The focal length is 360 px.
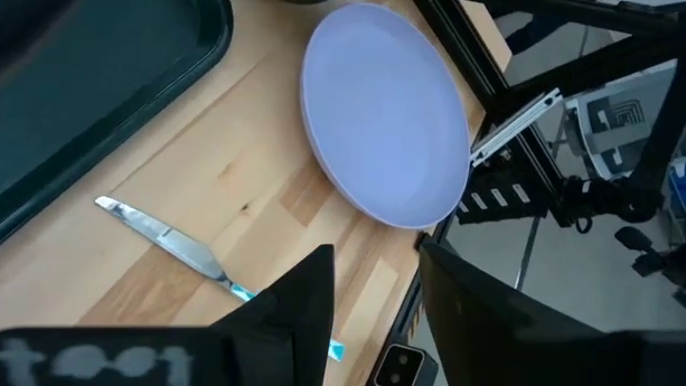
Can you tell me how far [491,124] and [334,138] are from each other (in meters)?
0.344

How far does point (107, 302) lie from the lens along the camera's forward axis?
239 mm

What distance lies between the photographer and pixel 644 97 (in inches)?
84.49

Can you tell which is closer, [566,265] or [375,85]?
[375,85]

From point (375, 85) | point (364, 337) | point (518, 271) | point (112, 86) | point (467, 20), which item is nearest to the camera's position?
point (112, 86)

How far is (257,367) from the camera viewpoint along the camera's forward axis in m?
0.038

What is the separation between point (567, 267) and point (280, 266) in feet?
9.240

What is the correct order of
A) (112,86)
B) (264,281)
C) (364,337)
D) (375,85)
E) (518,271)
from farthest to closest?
1. (518,271)
2. (375,85)
3. (364,337)
4. (264,281)
5. (112,86)

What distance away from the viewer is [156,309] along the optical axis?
0.255 metres

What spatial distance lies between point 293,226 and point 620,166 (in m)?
2.297

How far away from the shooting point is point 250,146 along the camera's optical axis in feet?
1.062

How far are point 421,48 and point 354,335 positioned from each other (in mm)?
359

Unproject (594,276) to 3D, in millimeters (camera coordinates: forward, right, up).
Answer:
(2809, 1997, -666)

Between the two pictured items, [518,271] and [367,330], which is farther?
[518,271]

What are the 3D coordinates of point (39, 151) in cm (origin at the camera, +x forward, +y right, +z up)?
(22.9, -19.1, 2.6)

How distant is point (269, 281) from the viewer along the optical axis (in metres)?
0.310

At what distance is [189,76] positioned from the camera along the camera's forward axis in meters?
0.281

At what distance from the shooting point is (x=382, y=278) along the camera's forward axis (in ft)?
1.276

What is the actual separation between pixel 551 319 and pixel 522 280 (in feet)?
7.833

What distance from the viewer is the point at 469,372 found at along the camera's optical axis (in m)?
0.073

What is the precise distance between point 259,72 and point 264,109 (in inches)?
1.42

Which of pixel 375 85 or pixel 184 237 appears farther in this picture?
pixel 375 85

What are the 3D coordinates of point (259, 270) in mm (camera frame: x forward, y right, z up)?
(307, -71, -65)
